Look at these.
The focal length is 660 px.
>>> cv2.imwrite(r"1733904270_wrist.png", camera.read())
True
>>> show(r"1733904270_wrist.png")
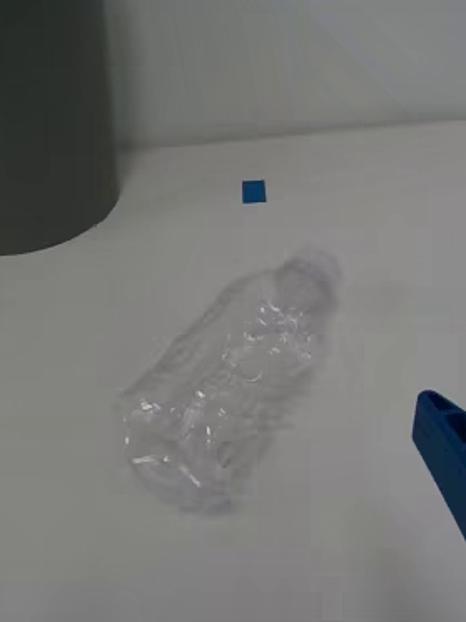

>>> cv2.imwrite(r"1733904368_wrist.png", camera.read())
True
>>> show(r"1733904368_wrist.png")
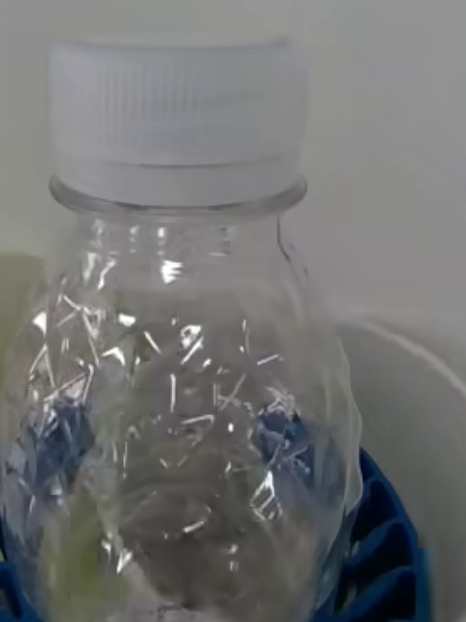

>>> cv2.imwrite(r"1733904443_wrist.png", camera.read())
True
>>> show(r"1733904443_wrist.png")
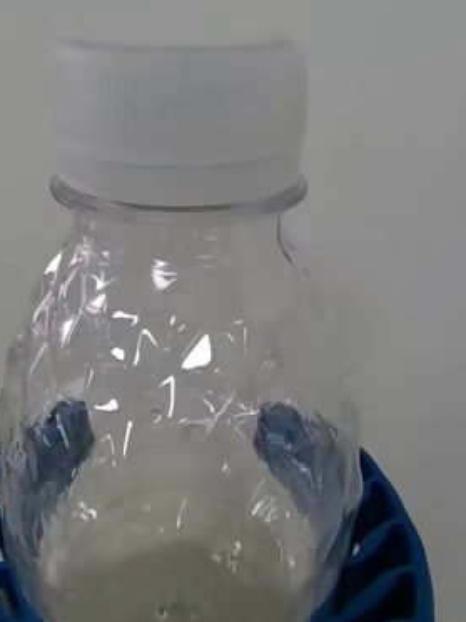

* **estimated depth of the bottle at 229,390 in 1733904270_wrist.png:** 36.0 centimeters
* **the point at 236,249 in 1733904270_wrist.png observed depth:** 46.7 centimeters
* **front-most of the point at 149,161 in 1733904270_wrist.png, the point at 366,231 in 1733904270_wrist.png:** the point at 366,231 in 1733904270_wrist.png
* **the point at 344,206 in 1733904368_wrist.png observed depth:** 35.6 centimeters
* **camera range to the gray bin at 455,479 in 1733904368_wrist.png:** 36.9 centimeters
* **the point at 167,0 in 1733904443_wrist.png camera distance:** 19.1 centimeters
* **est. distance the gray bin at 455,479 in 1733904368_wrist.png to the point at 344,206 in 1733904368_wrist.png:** 15.5 centimeters
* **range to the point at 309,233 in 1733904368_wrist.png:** 37.5 centimeters
